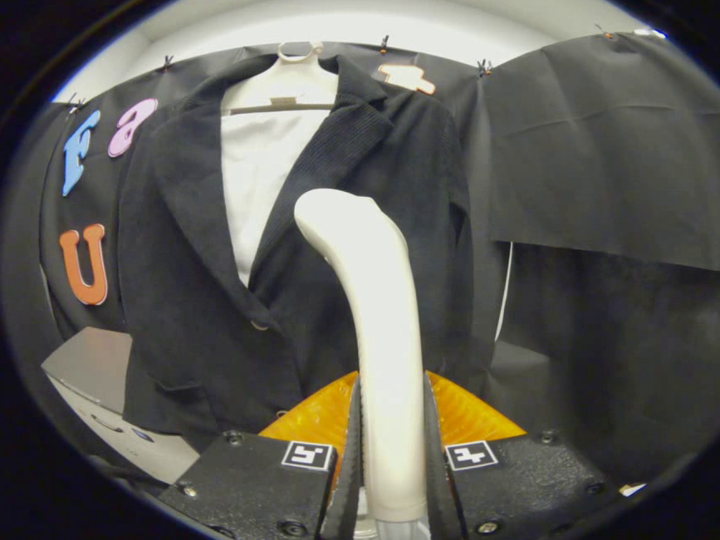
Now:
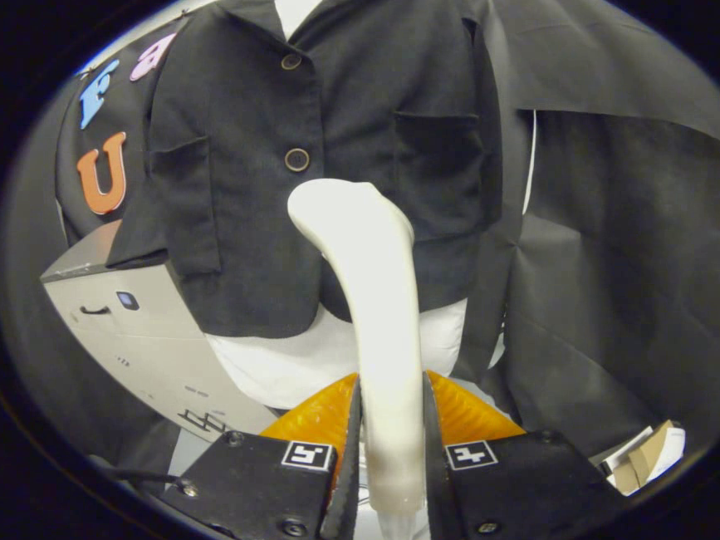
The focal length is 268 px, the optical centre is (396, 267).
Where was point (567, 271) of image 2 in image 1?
[536, 391]
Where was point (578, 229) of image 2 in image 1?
[547, 354]
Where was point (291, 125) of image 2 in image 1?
[270, 386]
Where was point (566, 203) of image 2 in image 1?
[537, 331]
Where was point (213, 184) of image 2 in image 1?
[213, 419]
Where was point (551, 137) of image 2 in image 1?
[525, 265]
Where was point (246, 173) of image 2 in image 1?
[240, 418]
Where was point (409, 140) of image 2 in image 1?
hidden
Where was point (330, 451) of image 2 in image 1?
on the gripper
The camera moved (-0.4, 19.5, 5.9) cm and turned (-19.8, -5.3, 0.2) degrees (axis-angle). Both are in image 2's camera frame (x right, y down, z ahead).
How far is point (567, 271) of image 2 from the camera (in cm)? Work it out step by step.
Match in image 1: (536, 391)
Lens distortion: too large to triangulate
Depth ≈ 71.3 cm
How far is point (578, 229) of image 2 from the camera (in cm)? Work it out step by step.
Match in image 1: (547, 354)
Lens distortion: too large to triangulate
Depth ≈ 64.8 cm
